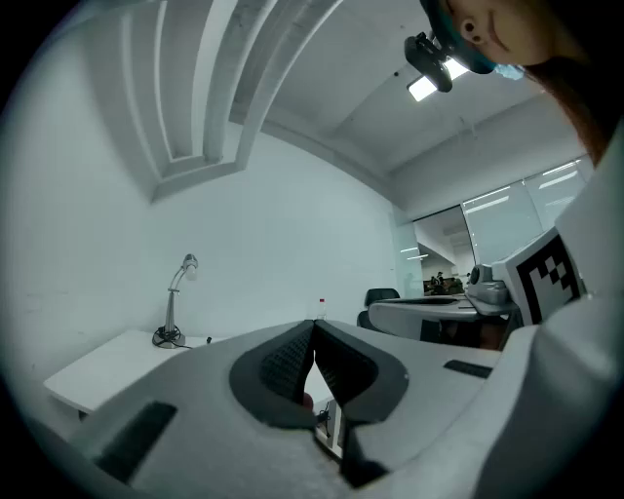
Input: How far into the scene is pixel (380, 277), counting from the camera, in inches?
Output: Close to 60.7 in.
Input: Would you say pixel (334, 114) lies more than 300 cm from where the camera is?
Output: No
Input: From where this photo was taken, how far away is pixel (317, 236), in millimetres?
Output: 1176 mm, roughly.
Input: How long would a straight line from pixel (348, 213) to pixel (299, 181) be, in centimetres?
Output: Looks like 58.2 cm.
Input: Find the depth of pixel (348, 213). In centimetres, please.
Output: Roughly 145.2 cm.
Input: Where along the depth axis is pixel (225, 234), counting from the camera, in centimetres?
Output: Depth: 80.6 cm.
